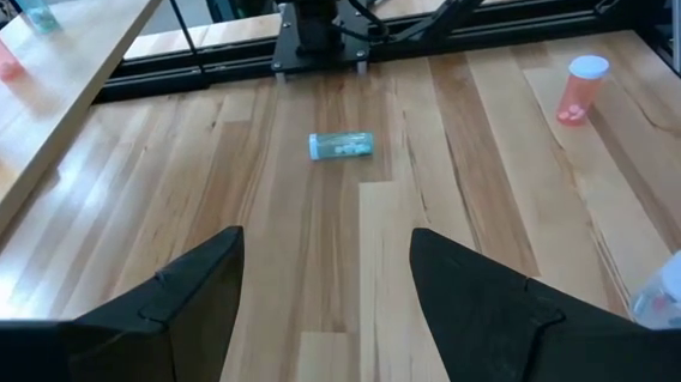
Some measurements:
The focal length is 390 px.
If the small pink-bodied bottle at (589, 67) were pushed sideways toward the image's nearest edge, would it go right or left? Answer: Right.
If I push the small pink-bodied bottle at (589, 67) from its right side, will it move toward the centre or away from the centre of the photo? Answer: Toward the centre.
